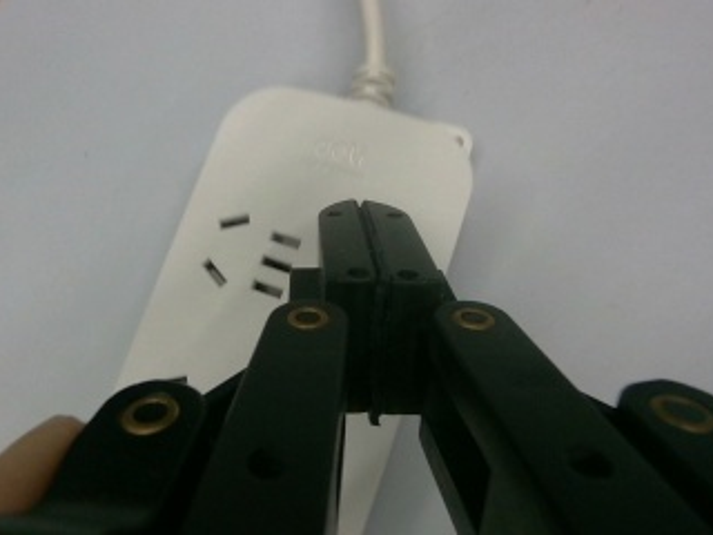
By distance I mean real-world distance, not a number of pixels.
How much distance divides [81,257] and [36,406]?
0.052 meters

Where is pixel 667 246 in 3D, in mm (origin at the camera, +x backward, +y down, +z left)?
(-146, -6, -90)

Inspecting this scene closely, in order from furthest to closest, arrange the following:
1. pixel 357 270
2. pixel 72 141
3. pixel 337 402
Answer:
pixel 72 141
pixel 357 270
pixel 337 402

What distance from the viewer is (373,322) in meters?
0.083

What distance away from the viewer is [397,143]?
12.7cm

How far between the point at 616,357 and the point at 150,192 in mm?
157

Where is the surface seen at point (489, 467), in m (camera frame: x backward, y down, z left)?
(-0.063, 0.026, -0.017)

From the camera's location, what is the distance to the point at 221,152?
13.1cm

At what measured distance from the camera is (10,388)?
0.156m

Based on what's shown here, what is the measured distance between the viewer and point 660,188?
0.149 meters

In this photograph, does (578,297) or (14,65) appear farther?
(14,65)

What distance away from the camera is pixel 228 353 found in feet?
0.396

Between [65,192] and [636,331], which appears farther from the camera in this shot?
[65,192]

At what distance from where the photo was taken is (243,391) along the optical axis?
6.1cm

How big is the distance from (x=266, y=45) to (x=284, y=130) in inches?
2.42

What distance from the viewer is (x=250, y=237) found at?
4.96 inches

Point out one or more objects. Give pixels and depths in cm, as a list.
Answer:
- white power strip (321, 168): 12.8 cm

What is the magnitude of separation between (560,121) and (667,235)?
0.151 ft
